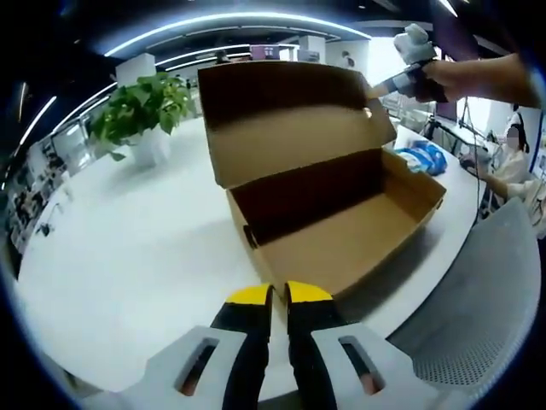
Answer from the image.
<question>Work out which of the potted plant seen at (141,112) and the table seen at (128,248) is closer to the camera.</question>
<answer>The table, by the look of it.</answer>
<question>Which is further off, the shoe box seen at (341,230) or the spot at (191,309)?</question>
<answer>That would be the shoe box seen at (341,230).</answer>
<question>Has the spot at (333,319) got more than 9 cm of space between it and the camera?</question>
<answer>No</answer>
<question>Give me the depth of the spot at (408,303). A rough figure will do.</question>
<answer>16 cm.</answer>
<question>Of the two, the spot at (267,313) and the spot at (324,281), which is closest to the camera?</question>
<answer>the spot at (267,313)</answer>
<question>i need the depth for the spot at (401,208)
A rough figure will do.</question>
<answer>I'd say 29 cm.</answer>
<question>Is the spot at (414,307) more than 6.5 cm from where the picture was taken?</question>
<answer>Yes</answer>
